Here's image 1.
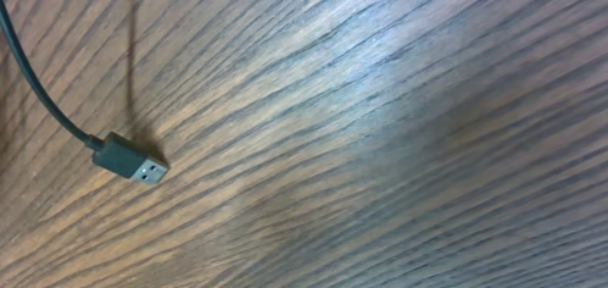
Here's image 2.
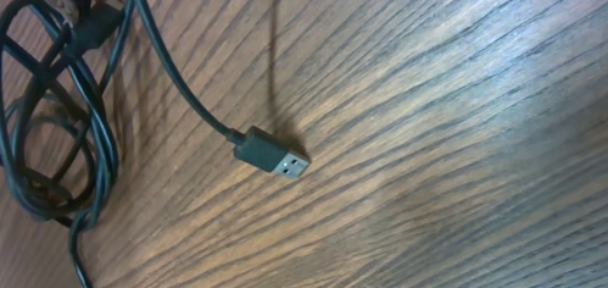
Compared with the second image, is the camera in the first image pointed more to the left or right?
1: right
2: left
1
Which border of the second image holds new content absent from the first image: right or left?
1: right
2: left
2
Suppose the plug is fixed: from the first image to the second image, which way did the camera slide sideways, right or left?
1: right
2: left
2
